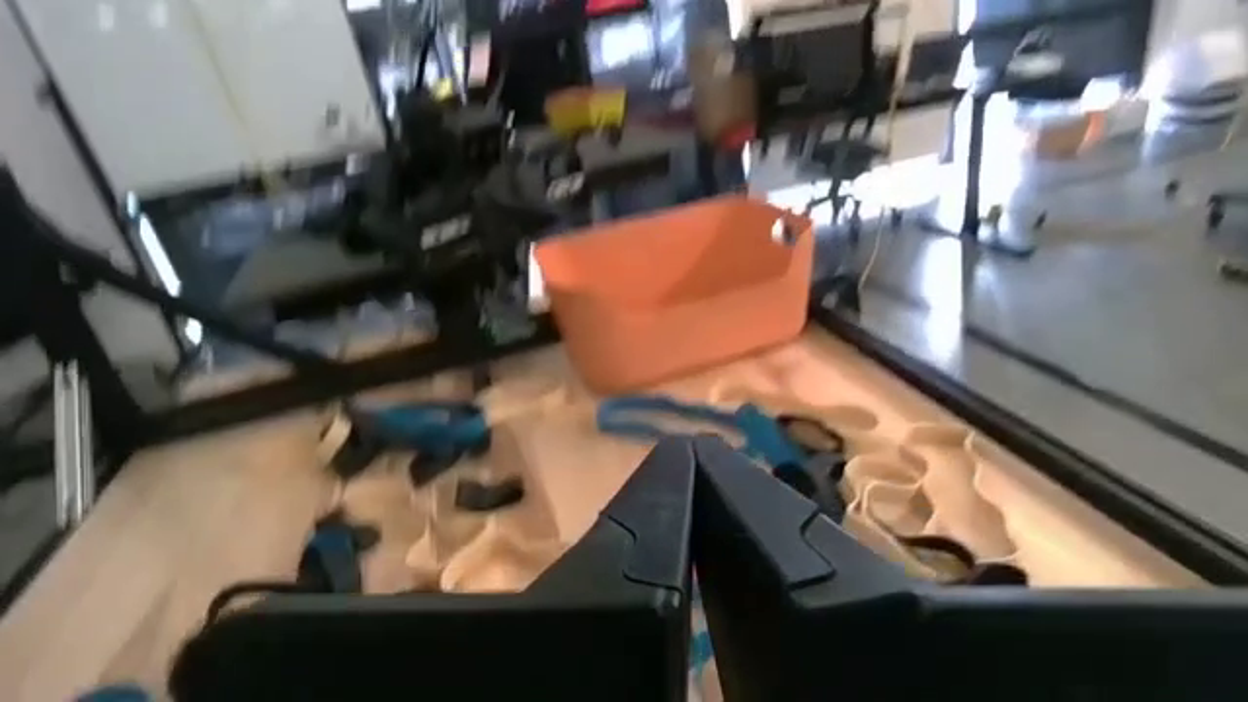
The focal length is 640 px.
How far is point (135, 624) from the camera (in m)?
0.429
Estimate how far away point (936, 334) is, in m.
2.481
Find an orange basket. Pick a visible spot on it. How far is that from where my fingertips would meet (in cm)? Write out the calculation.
Where the fingertips would meet: at (695, 459), depth ≈ 10.9 cm
Orange basket: at (677, 285), depth ≈ 76.6 cm
Forward = object depth − fingertip depth = 76.6 − 10.9 = 65.7 cm
Right of the fingertips ≈ 4.2 cm
Down from the fingertips ≈ -9.8 cm
Distance = √(forward² + right² + down²) = √(65.7² + 4.2² + (-9.8)²) = 66.6 cm
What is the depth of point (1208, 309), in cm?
229.1
